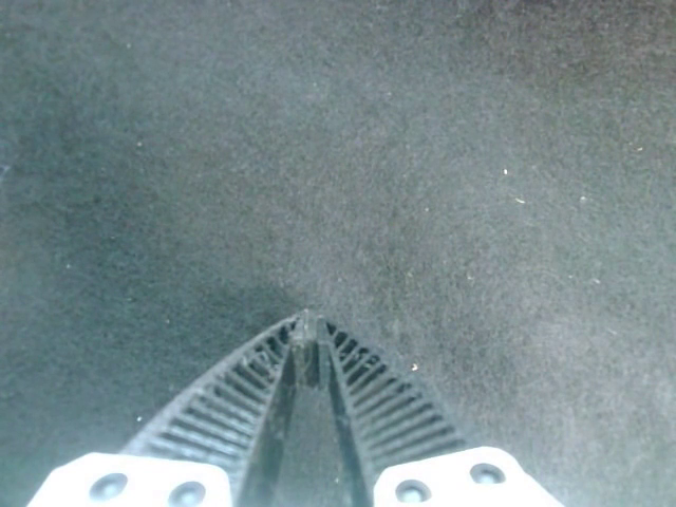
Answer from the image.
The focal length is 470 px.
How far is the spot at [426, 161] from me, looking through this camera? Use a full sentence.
The distance from the camera to the spot at [426, 161] is 15.8 centimeters.

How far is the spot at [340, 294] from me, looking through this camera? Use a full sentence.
The distance from the camera to the spot at [340, 294] is 15.0 centimeters.

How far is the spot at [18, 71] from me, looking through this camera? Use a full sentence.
The distance from the camera to the spot at [18, 71] is 15.6 centimeters.

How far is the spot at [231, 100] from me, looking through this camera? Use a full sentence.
The distance from the camera to the spot at [231, 100] is 16.0 centimeters.

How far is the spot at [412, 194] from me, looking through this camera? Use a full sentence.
The distance from the camera to the spot at [412, 194] is 15.6 centimeters.

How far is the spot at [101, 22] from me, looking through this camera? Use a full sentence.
The distance from the camera to the spot at [101, 22] is 16.1 centimeters.

